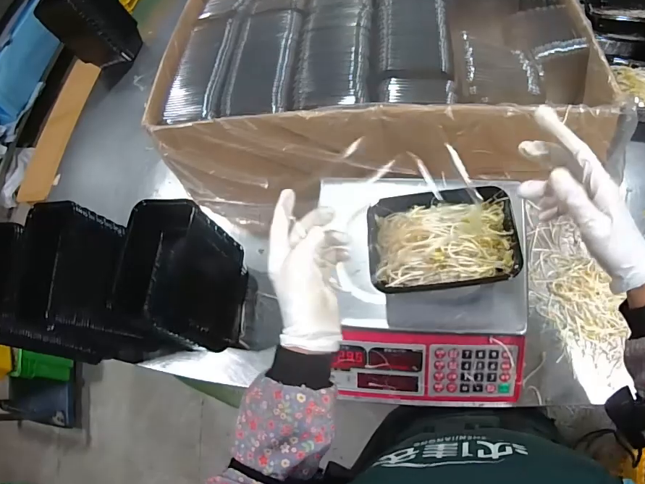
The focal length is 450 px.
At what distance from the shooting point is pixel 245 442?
40.2cm

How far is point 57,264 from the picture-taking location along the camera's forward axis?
1.929 feet

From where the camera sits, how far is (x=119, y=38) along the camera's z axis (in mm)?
1021

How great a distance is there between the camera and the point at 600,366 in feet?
1.806

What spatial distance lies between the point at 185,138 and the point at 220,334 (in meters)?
0.307

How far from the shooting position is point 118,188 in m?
0.879

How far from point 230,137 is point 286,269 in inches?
12.11

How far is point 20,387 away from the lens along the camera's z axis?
1580mm

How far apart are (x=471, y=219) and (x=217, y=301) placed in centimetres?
36.7

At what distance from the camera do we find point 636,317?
1.074ft

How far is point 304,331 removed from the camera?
41.5 cm

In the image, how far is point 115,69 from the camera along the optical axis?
1.093 metres

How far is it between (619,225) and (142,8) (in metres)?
1.556

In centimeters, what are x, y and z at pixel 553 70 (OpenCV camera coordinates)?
(34.5, -25.9, 57.3)

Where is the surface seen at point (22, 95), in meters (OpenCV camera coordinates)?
(-1.913, -0.851, 2.213)

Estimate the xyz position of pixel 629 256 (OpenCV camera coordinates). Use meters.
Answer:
(0.250, 0.016, 0.304)
